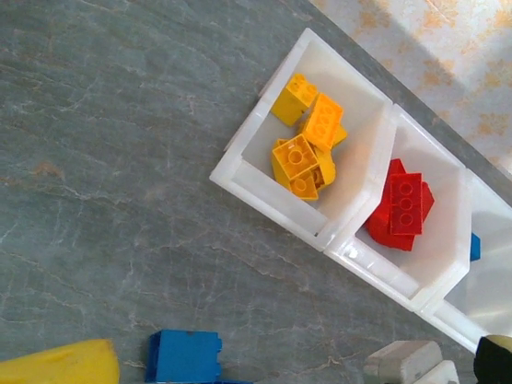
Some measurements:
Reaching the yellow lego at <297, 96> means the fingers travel 0.2 cm to the right, 2.7 cm up and 31.8 cm forward.
